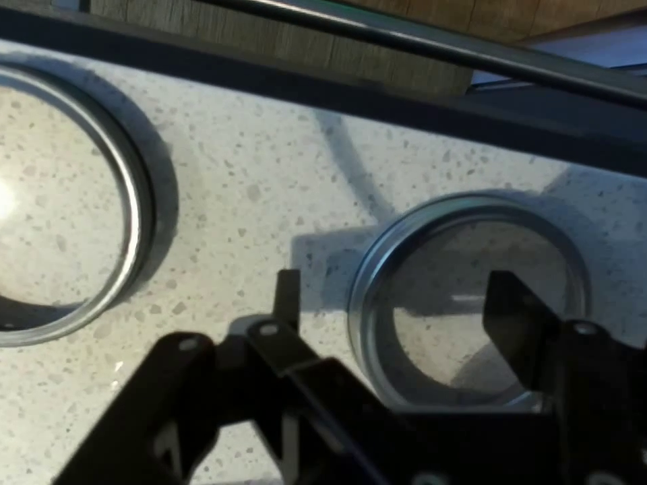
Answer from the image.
From where this photo was taken, how far away is the counter seen at 244,196, in inches? Round it. Reply in plain English.
Answer:
It's about 7 inches away.
From where this photo was taken, how far away is pixel 420,38, in inches? Round it. Reply in plain English.
Answer:
It's about 9 inches away.
From where this photo was taken, how far away is pixel 201,219, in inches? Round it. Reply in plain English.
Answer:
It's about 7 inches away.
From where this photo was taken, how far away is pixel 295,224, in inches? Round it. Reply in plain English.
Answer:
It's about 7 inches away.
From where this photo was taken, how far away is pixel 50,397, in inches? Round it. Reply in plain English.
Answer:
It's about 7 inches away.
From where this photo was taken, how far away is pixel 56,327, in inches? Round it. Reply in plain English.
Answer:
It's about 6 inches away.
Hey, which is nearer the camera, pixel 545,44 or pixel 308,295? Reply in plain English.
Answer:
Pixel 308,295 is closest.
Any idea how far pixel 50,397 is from pixel 201,219, in inches? Round it. Reply in plain English.
Answer:
It's about 3 inches.
